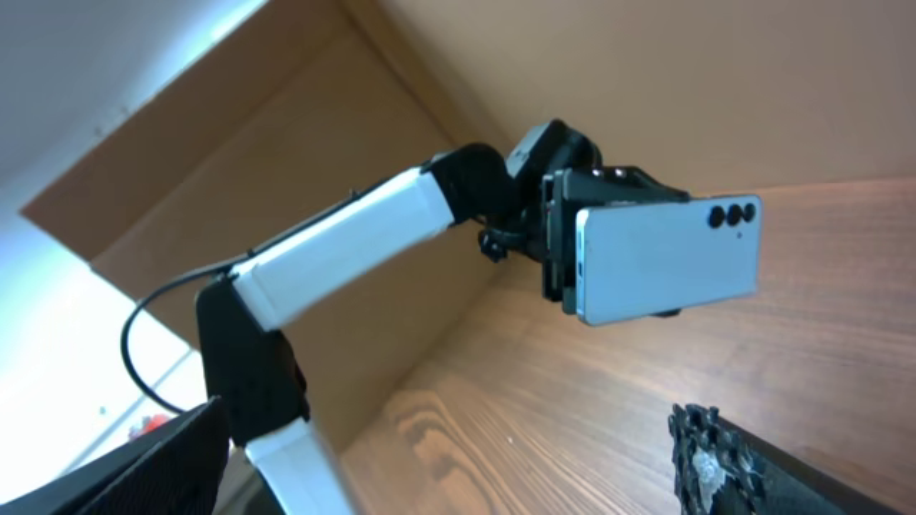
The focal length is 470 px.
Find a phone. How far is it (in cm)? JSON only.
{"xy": [666, 255], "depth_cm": 28.8}
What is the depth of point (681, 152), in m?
0.78
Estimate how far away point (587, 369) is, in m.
0.68
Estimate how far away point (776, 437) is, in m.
0.44
